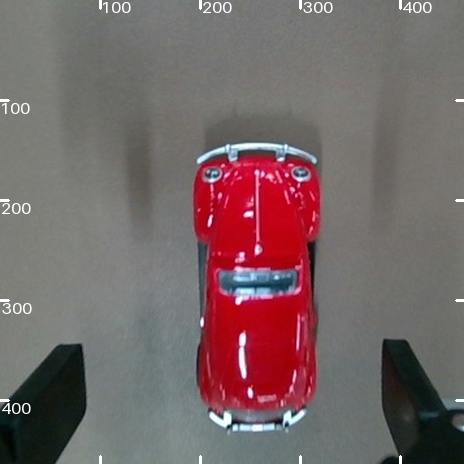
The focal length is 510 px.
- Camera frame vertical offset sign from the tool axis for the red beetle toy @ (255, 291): Up
